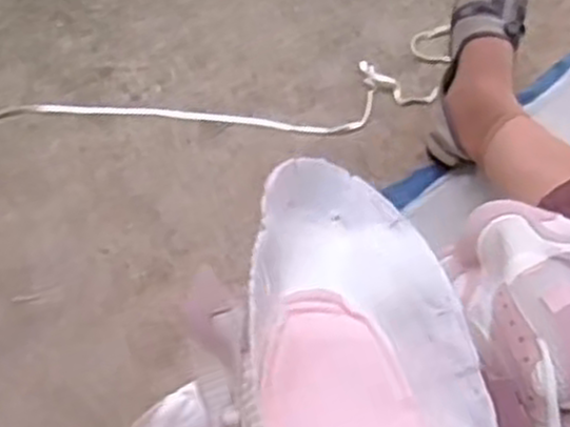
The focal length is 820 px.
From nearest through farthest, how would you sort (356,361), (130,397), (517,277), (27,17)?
(356,361) → (517,277) → (130,397) → (27,17)

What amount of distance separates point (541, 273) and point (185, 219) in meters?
0.534

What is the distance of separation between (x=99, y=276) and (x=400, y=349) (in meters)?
0.595

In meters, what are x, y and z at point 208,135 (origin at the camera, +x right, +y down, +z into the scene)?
(-0.097, -0.099, 1.036)

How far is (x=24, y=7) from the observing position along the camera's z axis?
1164 millimetres

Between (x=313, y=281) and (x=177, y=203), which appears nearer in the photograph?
(x=313, y=281)

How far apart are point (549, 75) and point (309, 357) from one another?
0.755m

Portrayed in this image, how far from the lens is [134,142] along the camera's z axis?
3.435 feet

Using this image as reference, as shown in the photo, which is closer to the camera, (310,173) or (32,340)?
(310,173)

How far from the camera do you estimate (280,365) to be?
42.1cm

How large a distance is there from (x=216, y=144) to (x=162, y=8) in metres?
0.252

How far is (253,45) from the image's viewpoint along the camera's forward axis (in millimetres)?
1102

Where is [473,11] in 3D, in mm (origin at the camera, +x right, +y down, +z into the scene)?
(212, -228, 919)

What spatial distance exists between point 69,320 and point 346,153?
1.258 feet

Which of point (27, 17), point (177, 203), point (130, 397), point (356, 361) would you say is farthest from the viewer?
point (27, 17)

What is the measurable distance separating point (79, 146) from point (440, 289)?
0.707 metres

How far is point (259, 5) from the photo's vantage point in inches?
44.74

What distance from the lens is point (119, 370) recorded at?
2.934 feet

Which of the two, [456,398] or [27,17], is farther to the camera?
[27,17]

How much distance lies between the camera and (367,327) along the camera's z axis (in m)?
0.441

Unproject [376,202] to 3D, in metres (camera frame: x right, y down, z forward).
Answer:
(0.054, -0.006, 0.481)

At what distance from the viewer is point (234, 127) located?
1.039 m

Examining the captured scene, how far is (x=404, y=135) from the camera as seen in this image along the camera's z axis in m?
1.009
